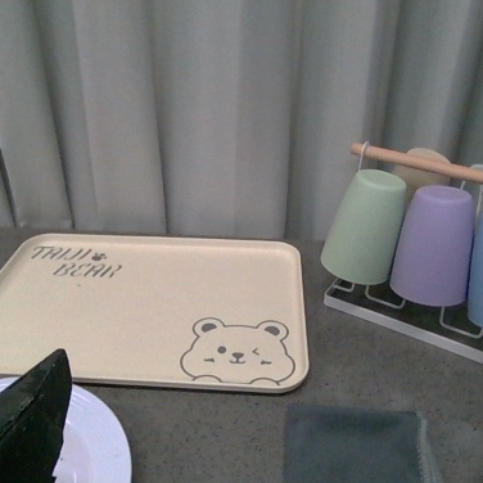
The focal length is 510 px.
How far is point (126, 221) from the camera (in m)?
0.749
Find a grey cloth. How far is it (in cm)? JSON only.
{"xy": [362, 478], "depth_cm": 39.8}
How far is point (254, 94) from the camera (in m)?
0.648
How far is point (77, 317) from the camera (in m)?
0.587
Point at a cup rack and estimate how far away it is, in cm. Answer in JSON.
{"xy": [445, 328], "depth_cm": 55.6}
